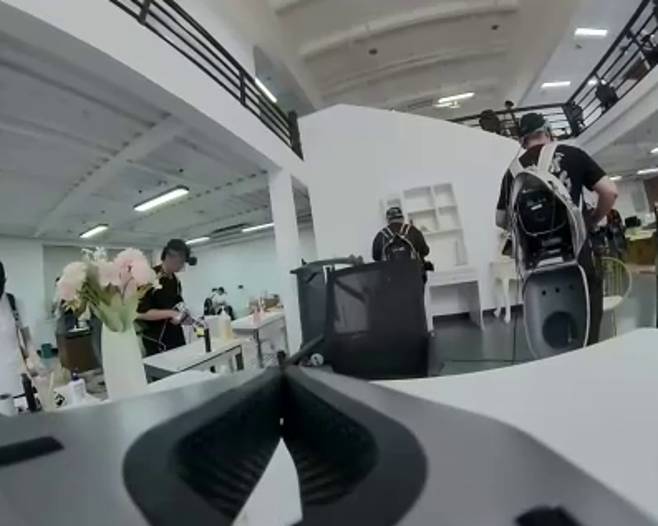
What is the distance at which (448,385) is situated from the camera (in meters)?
0.47

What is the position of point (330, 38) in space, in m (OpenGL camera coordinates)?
(0.257, 5.390, -4.799)

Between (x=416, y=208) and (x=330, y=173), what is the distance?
4.891 ft

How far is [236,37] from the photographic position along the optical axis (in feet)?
9.51

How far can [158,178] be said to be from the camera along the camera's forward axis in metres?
3.08

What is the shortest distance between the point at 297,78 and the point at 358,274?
539.6 centimetres

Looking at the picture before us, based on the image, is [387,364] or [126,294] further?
[387,364]

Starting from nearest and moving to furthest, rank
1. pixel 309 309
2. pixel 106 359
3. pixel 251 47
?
pixel 106 359 → pixel 309 309 → pixel 251 47

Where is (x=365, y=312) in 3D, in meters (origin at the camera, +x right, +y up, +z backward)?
(0.180, -0.242, -1.229)

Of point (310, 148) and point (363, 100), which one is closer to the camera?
point (310, 148)

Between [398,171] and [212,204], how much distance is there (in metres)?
3.72

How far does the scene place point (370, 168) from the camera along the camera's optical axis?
12.512ft

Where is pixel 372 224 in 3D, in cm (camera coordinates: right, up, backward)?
(66.7, 57.8, -383.9)

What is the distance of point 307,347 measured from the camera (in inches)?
42.91

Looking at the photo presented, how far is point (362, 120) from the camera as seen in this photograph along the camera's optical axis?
3.83 m

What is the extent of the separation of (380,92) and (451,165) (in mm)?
5213

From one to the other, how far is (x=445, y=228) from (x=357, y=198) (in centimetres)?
138.2

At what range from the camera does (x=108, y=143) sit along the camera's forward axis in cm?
195.0

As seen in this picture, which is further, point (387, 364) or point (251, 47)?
point (251, 47)

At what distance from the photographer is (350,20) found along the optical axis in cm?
441.9

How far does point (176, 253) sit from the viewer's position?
1775 millimetres

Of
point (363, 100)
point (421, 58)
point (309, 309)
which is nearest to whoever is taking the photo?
point (309, 309)

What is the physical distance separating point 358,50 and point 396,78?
1.68 metres
